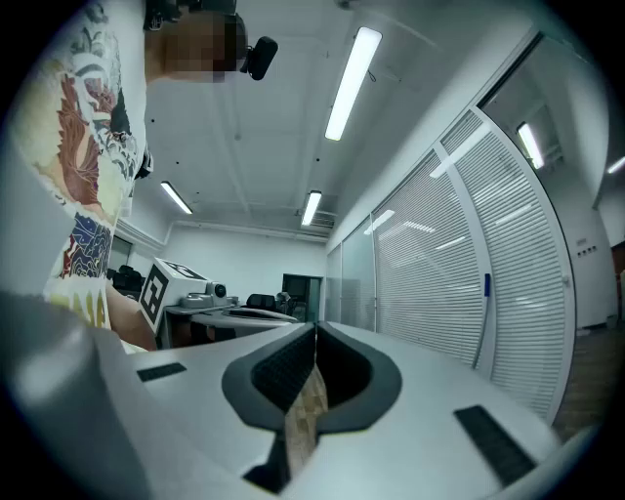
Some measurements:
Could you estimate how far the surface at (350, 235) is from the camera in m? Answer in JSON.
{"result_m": 2.87}
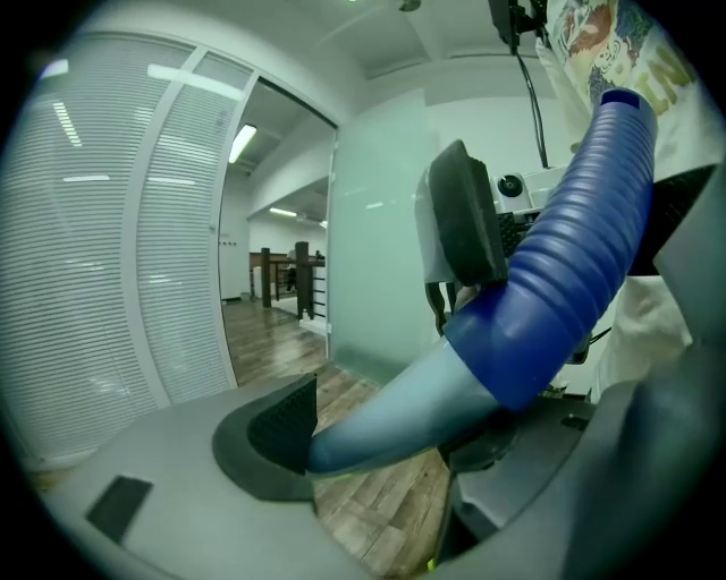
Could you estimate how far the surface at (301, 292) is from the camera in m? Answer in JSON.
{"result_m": 2.65}
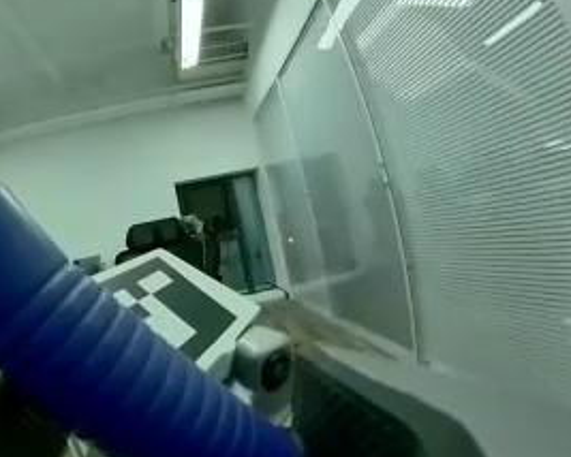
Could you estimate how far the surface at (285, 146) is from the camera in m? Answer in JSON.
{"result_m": 3.43}
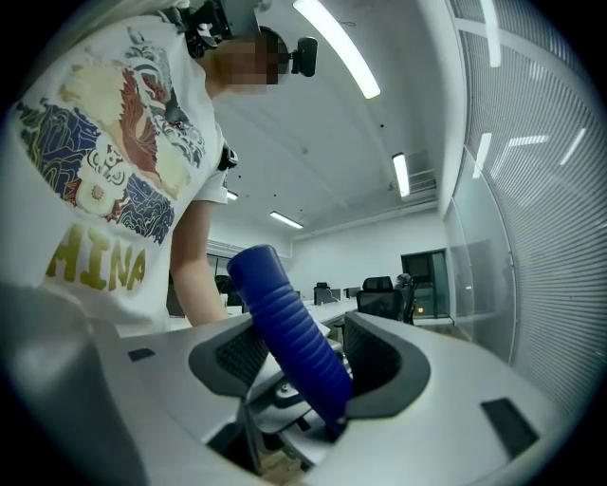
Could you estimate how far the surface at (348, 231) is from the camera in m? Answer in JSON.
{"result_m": 4.56}
